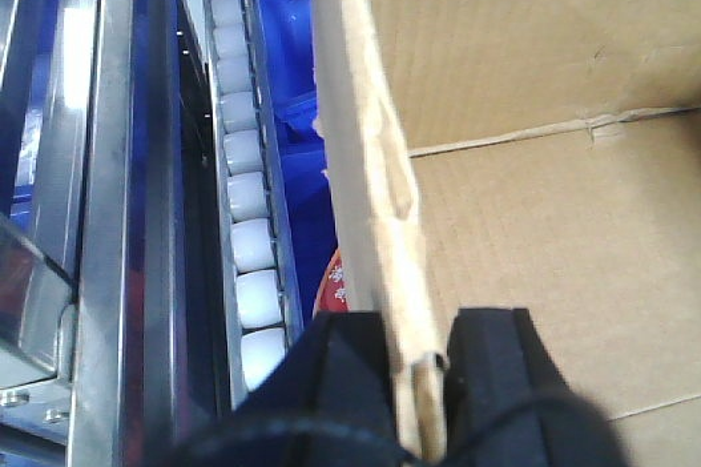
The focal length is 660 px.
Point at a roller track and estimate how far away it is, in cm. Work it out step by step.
Pixel: (246, 208)
Edge pixels: (215, 140), (275, 135)
Size in the image = √((275 − 215)² + (140 − 135)²) = 60 px
True size ≈ 4.1 cm
Distance = focal length × true size ÷ size in the image = 660 × 4.1 ÷ 60 = 45.1 cm
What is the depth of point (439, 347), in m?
0.100
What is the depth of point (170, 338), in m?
0.375
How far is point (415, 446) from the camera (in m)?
0.092
